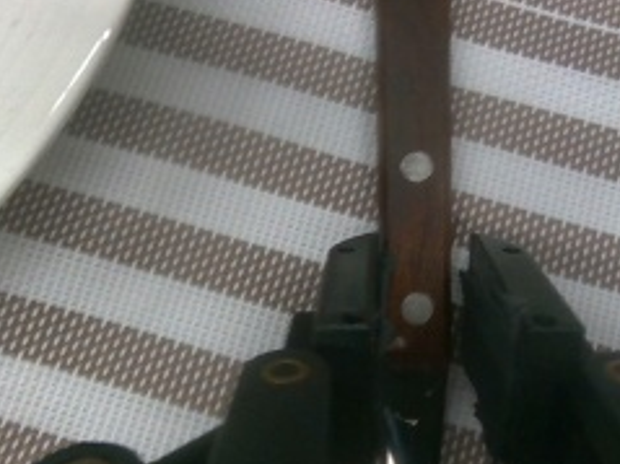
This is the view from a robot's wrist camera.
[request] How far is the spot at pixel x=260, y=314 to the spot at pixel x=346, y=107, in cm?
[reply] Approx. 5 centimeters
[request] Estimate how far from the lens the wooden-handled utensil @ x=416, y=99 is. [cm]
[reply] Approx. 10 centimeters
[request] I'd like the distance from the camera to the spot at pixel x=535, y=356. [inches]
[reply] Approx. 3 inches
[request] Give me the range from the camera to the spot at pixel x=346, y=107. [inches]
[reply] Approx. 5 inches
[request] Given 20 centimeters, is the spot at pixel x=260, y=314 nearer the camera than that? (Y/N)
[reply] Y
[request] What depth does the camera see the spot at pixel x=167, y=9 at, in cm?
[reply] Approx. 13 centimeters
